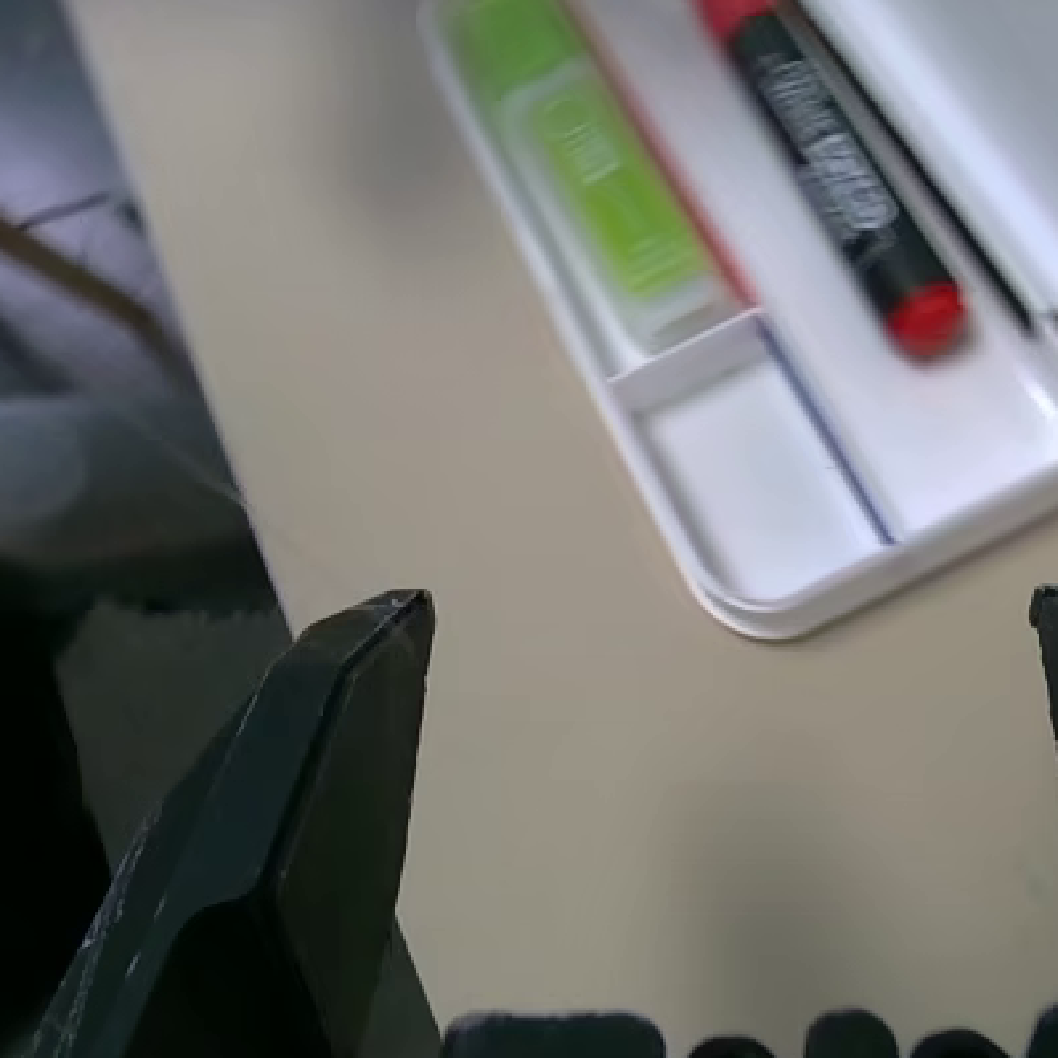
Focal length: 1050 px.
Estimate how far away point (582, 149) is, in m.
0.24
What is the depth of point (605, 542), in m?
0.23
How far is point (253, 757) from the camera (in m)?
0.09
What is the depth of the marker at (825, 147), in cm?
21.9
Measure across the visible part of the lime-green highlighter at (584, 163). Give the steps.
Real span ≈ 3.1 cm
Edge pixels: (531, 195), (638, 132)
Apparent span = √((638 - 531)² + (195 - 132)²) = 124 px
